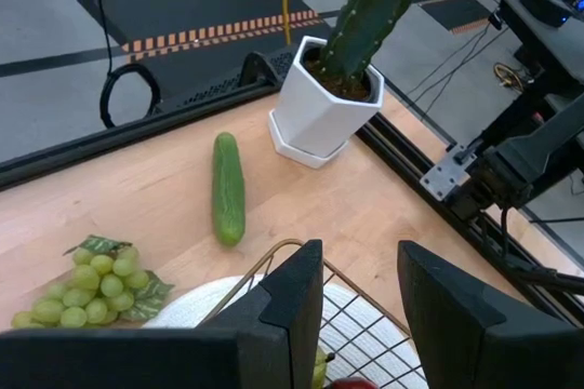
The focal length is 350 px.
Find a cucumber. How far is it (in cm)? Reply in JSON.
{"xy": [228, 178], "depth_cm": 43.3}
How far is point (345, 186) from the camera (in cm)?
54.8
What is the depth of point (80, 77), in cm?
147.9
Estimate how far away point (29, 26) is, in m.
1.522
